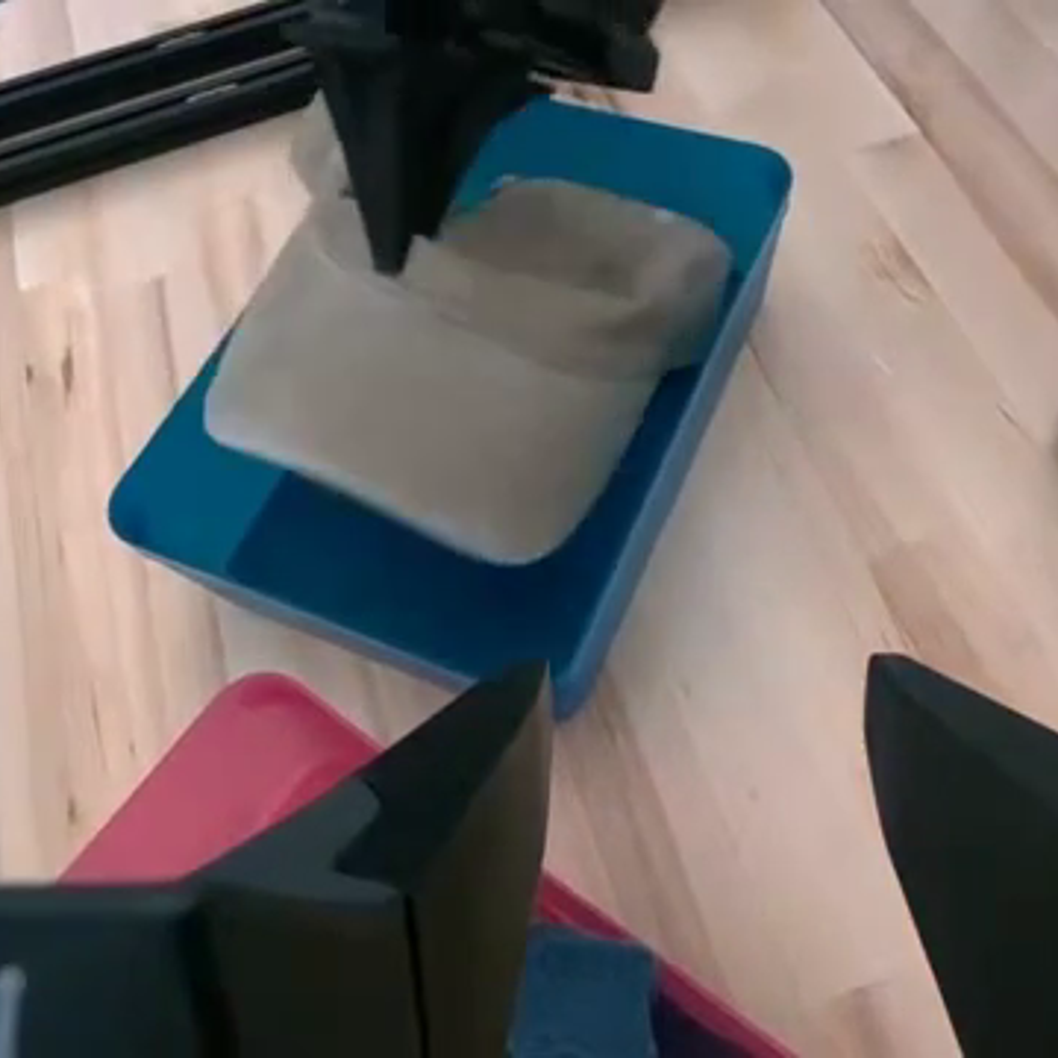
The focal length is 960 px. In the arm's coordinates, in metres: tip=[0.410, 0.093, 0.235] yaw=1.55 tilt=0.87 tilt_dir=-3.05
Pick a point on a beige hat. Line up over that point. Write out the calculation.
Beige hat: pixel (459, 365)
Where the gripper would land: (754, 947)
Error right in the image ≈ -0.083 m
Error up in the image ≈ 0.166 m
Image right, in the arm's axes = (cos(yaw), sin(yaw)) = (cos(1.55), sin(1.55)) = (0.021, 1.000)
Image up, in the arm's axes = (-sin(yaw), cos(yaw)) = (-1.000, 0.021)
Move = error right × image right + error up × image up = -0.083 × (0.021, 1.000) + 0.166 × (-1.000, 0.021) = (-0.168, -0.080) m
Target = tip + move = (0.410, 0.093) + (-0.168, -0.080) = (0.242, 0.013) m
Distance to move = √((-0.168)² + (-0.080)²) = 0.186 m
Lined up already (within 0.02 m)? 0.186 ≥ 0.02, so no
